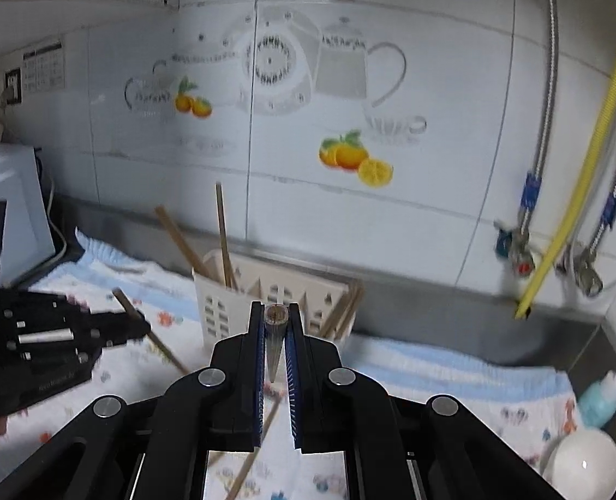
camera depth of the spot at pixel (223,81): 0.409 metres
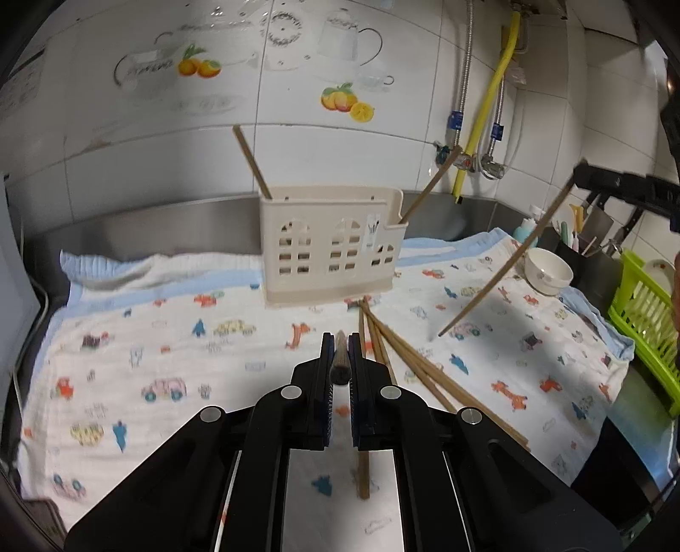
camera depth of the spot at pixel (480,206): 0.612 metres
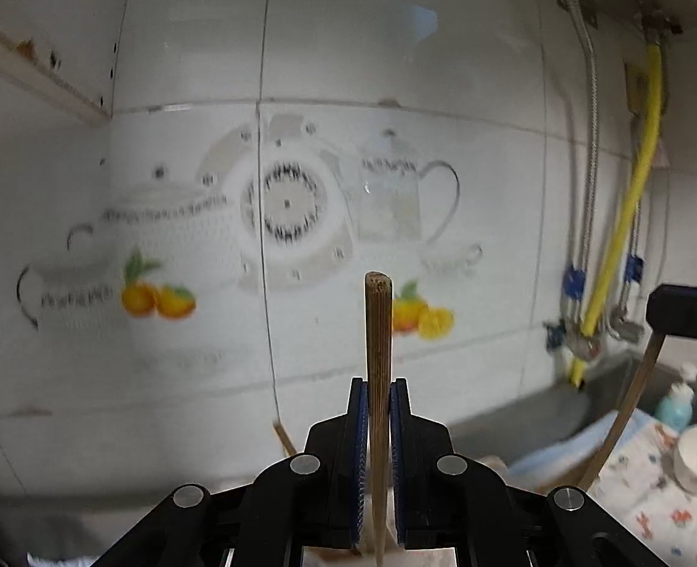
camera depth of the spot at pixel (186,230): 0.284 metres
